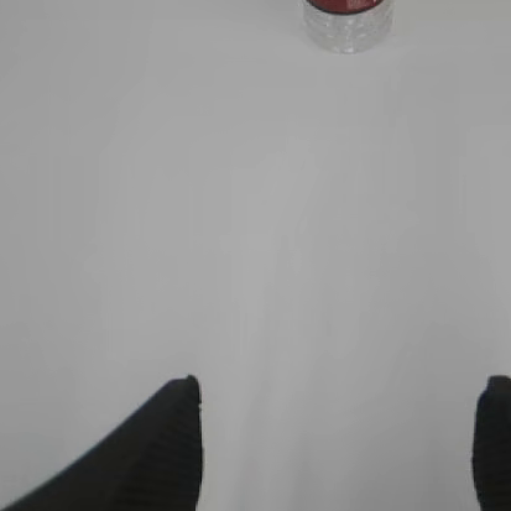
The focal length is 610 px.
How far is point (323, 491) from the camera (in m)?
0.307
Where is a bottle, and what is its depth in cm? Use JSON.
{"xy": [343, 24], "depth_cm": 42.0}
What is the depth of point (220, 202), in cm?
39.0
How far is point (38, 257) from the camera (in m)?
0.377
